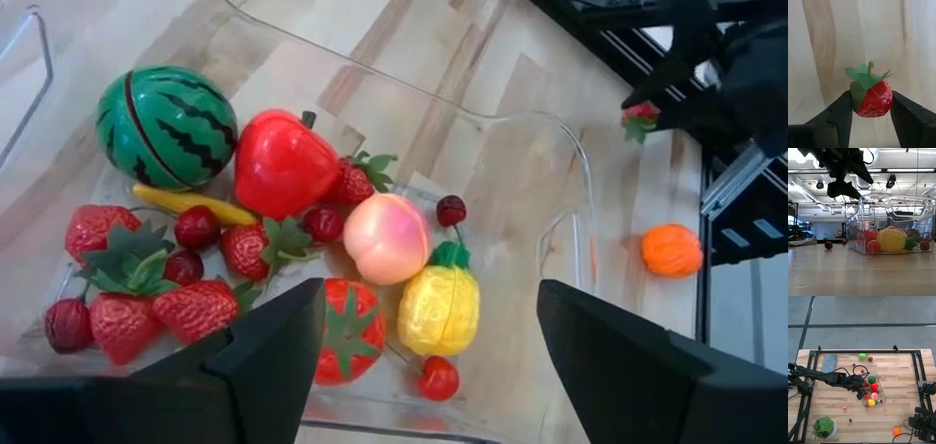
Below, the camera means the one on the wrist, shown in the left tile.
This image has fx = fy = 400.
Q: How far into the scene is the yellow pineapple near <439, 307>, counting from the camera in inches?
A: 9.0
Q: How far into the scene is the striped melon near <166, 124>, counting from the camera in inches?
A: 7.1
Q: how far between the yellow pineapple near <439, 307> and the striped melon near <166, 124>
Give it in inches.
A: 6.5
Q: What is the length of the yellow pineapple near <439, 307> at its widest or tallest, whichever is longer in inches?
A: 2.8
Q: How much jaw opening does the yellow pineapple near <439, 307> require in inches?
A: 1.9
